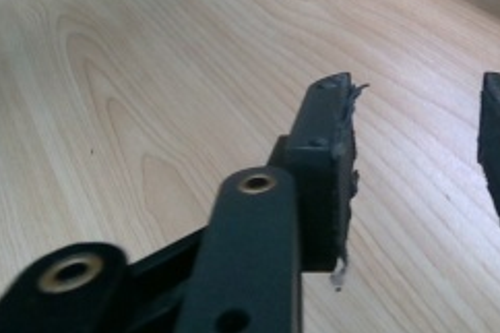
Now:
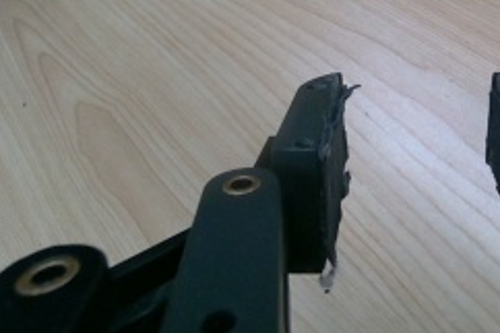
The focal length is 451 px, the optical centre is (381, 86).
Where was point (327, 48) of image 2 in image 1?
[403, 118]
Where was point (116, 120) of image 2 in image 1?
[183, 179]
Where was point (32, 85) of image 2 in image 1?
[99, 132]
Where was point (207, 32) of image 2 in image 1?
[276, 89]
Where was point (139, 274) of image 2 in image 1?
on the gripper
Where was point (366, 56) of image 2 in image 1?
[446, 132]
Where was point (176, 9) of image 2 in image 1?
[244, 61]
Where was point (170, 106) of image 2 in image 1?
[238, 168]
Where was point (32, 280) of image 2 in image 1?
on the gripper
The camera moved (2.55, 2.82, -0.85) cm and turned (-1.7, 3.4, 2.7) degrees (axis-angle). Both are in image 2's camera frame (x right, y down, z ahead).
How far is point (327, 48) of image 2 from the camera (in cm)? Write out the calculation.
Match in image 1: (403, 118)
Lens distortion: small
With the camera's turn undone = (403, 118) rotated by (1.7, -3.4, -2.7) degrees = (377, 104)
Parallax in y = 104 - 48 = 56 px
Pixels from centre = 104 - 86 = 18 px
Depth = (focal length * move down - pixels from centre * move ahead) / parallax = (451 * 2.82 - 18 * (-0.85)) / 56 = (1271.82 - (-15.3)) / 56 = 1287.12 / 56 = 23.0 cm
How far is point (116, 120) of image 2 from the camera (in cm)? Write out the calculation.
Match in image 1: (183, 179)
Lens distortion: small
With the camera's turn undone = (183, 179) rotated by (1.7, -3.4, -2.7) degrees = (156, 178)
Parallax in y = 178 - 120 = 58 px
Pixels from centre = 178 - 86 = 92 px
Depth = (focal length * move down - pixels from centre * move ahead) / parallax = (451 * 2.82 - 92 * (-0.85)) / 58 = (1271.82 - (-78.2)) / 58 = 1350.02 / 58 = 23.3 cm
